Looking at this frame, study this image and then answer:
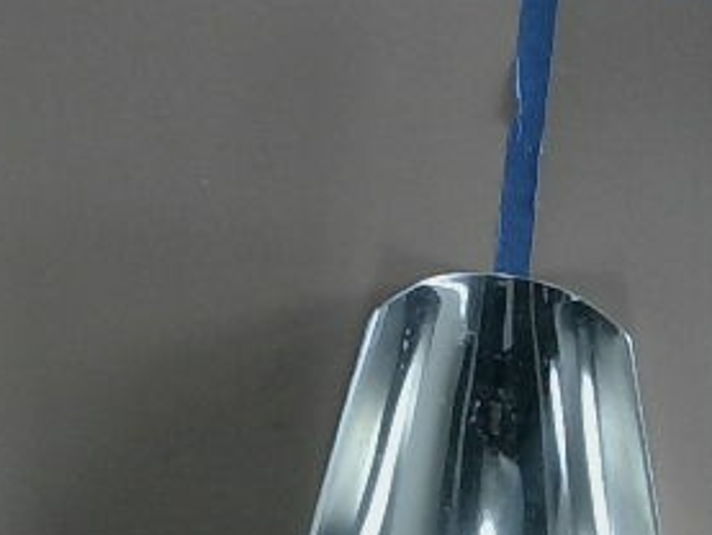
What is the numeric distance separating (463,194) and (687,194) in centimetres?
6.2

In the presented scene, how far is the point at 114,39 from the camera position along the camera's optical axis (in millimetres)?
344

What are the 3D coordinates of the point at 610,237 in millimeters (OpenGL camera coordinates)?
(71, 8, -330)

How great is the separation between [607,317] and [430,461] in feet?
0.205

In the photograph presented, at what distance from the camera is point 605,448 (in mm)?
313

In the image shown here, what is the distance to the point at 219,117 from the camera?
341 millimetres

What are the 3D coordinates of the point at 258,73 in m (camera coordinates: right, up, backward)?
(-0.027, 0.055, -0.340)

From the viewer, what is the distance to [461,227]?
334 millimetres

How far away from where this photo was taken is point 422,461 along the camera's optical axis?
31.5 centimetres

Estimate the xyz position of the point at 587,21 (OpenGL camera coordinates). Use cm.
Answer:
(6.5, 6.8, -33.0)

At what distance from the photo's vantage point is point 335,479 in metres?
0.318

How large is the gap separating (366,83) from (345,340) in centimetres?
7.3

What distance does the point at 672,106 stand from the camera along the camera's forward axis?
0.328m

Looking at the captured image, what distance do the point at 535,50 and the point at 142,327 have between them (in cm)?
13.6

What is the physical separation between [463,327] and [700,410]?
7.2 centimetres

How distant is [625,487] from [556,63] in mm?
118

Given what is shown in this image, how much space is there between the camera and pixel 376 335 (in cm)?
32.4

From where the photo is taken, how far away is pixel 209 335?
34.2 cm
